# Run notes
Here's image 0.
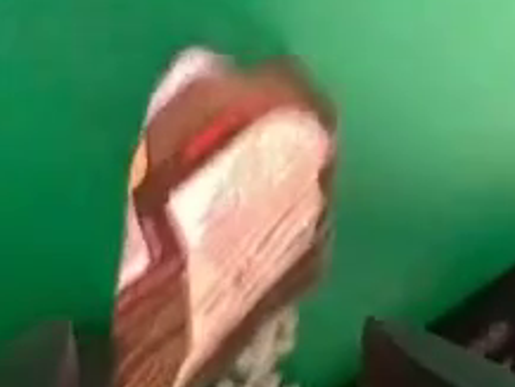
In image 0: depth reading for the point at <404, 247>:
24.1 cm
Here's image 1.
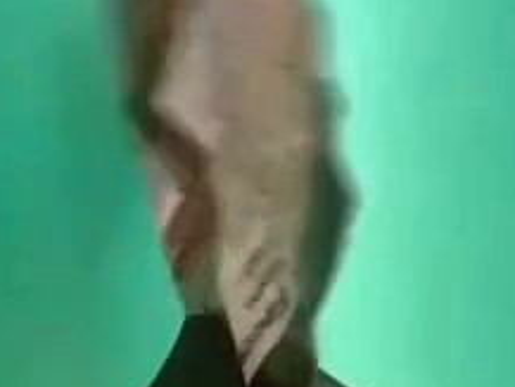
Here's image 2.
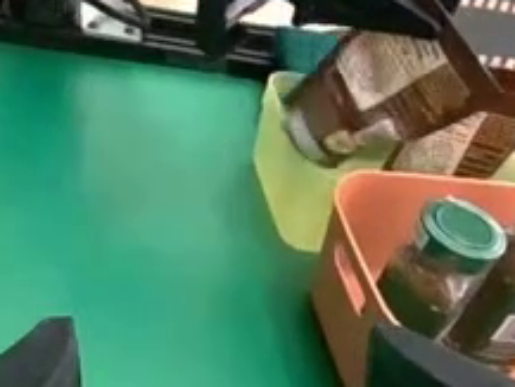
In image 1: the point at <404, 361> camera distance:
24.9 cm
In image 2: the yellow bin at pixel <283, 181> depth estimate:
52.6 cm
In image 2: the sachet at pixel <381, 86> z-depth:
47.0 cm
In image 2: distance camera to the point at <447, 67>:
45.0 cm
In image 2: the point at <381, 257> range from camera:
50.6 cm
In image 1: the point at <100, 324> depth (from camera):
23.2 cm
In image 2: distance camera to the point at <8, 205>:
47.5 cm
